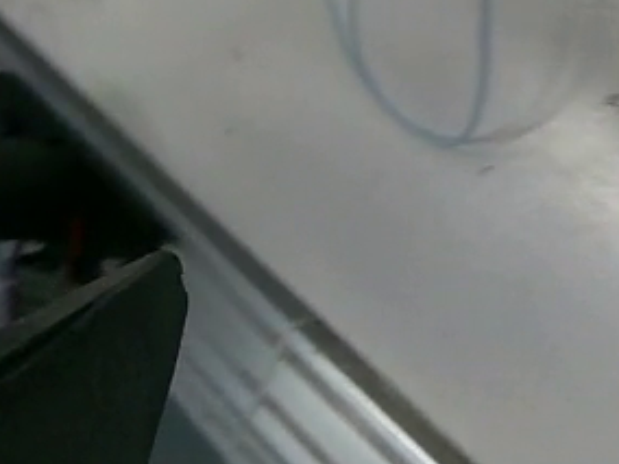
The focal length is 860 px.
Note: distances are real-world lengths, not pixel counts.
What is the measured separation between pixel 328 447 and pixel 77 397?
0.32 metres

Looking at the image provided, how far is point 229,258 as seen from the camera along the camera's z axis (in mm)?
465

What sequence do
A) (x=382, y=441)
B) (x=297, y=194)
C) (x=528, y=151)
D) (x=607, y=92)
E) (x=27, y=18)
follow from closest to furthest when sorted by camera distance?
(x=607, y=92) < (x=528, y=151) < (x=382, y=441) < (x=297, y=194) < (x=27, y=18)

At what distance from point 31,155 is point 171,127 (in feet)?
0.29

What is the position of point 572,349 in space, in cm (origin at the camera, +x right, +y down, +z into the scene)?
(10.1, 4.6, 32.5)

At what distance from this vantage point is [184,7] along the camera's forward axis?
1.570 ft

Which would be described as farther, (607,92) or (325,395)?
(325,395)

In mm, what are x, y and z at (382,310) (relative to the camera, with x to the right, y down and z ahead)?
(34, 35, 392)

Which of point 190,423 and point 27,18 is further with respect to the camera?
point 27,18

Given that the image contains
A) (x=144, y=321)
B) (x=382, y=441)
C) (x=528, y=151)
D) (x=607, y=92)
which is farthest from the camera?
(x=382, y=441)

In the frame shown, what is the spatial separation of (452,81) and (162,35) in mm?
204

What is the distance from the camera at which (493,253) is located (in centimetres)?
34.7

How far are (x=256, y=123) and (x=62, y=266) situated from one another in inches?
7.22

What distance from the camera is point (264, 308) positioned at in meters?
0.45

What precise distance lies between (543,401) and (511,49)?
0.465 ft

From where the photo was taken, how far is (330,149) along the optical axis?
0.41 m

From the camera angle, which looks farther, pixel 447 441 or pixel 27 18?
pixel 27 18

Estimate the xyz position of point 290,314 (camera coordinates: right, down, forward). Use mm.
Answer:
(-8, 40, 434)

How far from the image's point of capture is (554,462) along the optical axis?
0.33 meters

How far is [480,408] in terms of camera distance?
35.8cm

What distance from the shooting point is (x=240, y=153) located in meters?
0.45

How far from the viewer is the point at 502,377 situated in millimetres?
348

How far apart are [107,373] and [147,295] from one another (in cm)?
1.6
